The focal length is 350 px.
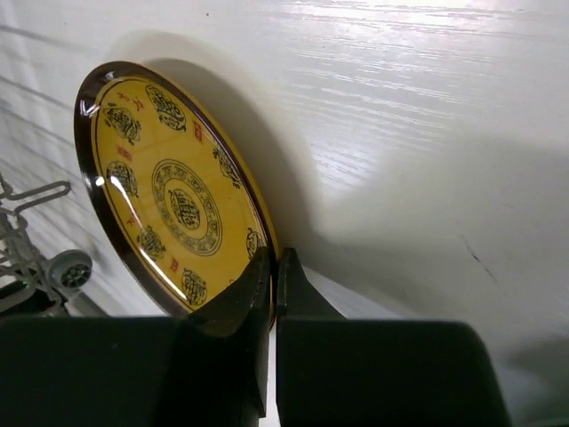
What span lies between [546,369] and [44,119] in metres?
0.324

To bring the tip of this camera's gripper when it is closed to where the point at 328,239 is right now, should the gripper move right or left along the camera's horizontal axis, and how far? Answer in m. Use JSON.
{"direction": "right", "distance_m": 0.020}

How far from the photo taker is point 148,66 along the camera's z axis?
156mm

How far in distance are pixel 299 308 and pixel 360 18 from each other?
0.077m

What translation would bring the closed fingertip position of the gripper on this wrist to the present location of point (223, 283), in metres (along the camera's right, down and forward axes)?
(-0.029, 0.018, 0.029)

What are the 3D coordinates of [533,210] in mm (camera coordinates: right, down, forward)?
(61, 0, 87)

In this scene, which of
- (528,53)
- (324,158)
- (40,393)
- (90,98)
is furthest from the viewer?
(90,98)

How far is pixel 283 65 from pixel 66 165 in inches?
9.10

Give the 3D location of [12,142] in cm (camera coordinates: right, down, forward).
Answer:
(-26.3, -6.4, 32.4)

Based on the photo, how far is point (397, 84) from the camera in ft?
0.308

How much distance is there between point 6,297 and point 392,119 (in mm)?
566

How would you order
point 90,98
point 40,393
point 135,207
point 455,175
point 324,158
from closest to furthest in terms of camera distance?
1. point 40,393
2. point 455,175
3. point 324,158
4. point 90,98
5. point 135,207

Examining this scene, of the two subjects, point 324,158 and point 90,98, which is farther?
point 90,98

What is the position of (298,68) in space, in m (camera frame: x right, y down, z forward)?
(0.002, -0.045, 0.110)

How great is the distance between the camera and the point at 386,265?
12.2 cm

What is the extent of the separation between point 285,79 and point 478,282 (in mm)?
88

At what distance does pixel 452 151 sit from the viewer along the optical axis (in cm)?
9.3

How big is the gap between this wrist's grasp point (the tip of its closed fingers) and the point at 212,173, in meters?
0.046

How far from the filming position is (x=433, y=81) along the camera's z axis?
3.48 inches

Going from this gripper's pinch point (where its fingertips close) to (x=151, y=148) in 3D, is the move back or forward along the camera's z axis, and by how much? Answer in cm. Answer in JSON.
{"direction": "forward", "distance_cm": 1.9}

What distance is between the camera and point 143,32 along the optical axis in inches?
5.84

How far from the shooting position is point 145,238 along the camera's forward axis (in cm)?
20.6

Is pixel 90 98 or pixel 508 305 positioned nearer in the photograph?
pixel 508 305

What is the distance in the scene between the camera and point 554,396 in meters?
0.104

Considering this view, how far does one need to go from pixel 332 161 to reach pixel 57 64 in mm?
194

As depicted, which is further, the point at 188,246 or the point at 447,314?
the point at 188,246

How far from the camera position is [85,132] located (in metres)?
0.186
